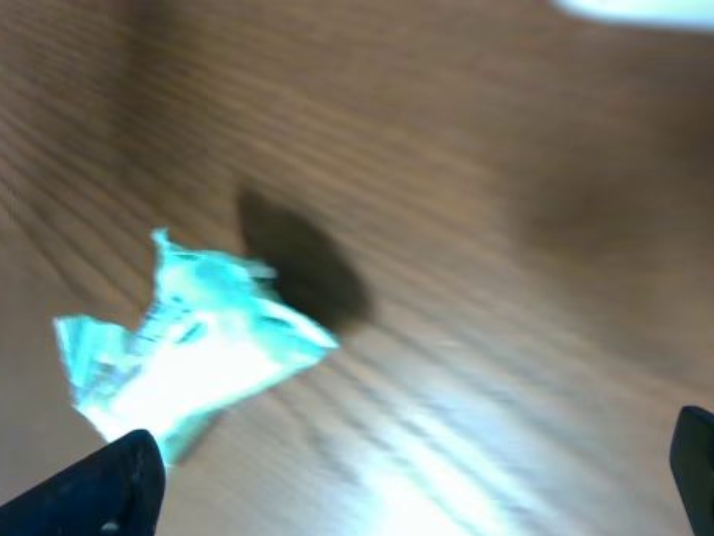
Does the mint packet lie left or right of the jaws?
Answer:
left
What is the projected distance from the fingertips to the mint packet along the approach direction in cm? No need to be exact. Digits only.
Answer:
8
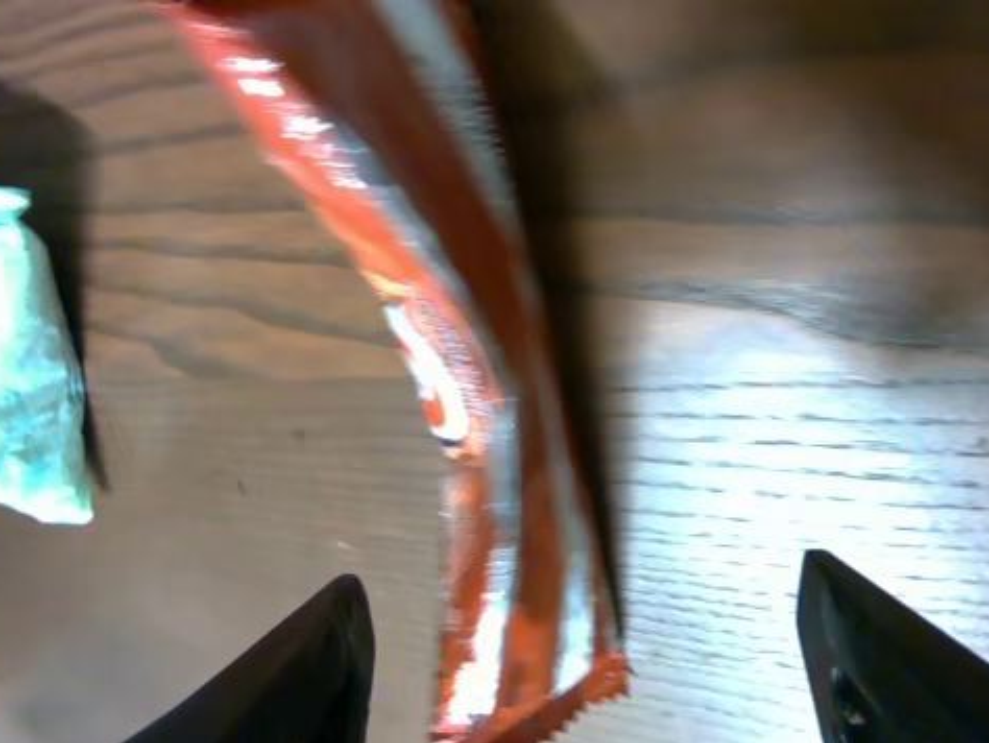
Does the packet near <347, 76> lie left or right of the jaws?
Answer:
left
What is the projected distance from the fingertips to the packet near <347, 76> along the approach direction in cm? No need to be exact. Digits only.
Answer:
3
